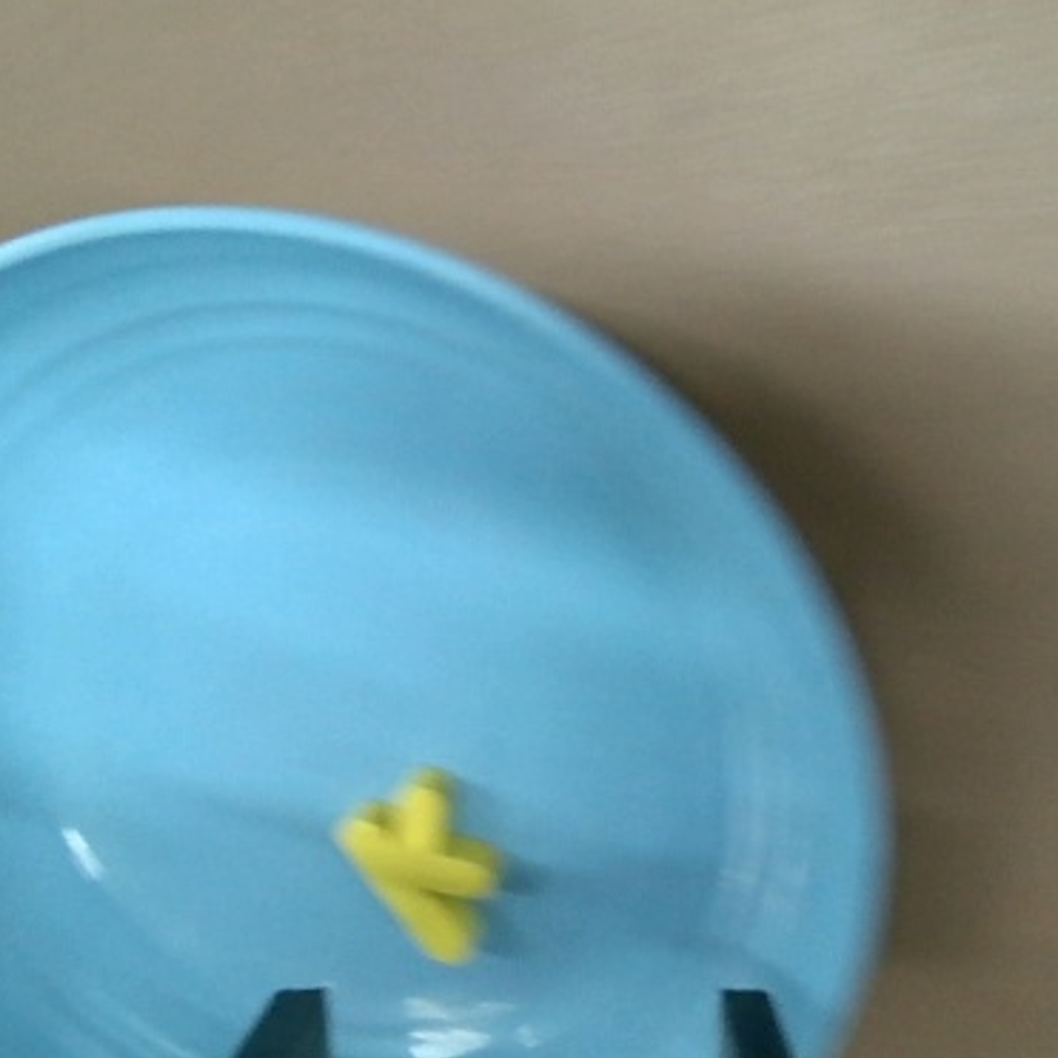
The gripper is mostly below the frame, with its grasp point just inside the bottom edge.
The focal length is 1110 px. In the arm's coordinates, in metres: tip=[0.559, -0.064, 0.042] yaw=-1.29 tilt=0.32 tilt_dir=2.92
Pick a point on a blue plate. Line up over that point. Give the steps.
Blue plate: pixel (186, 526)
Where the gripper would land: (567, 888)
Error right in the image ≈ -0.065 m
Error up in the image ≈ 0.066 m
Image right, in the arm's axes = (cos(yaw), sin(yaw)) = (cos(-1.29), sin(-1.29)) = (0.277, -0.961)
Image up, in the arm's axes = (-sin(yaw), cos(yaw)) = (0.961, 0.277)
Move = error right · image right + error up · image up = -0.065 · (0.277, -0.961) + 0.066 · (0.961, 0.277) = (0.045, 0.081) m
New position = tip + move = (0.559, -0.064) + (0.045, 0.081) = (0.604, 0.017) m
Distance to move = √(0.045² + 0.081²) = 0.093 m
Lined up before moving (within 0.02 m)? 0.093 ≥ 0.02, so no
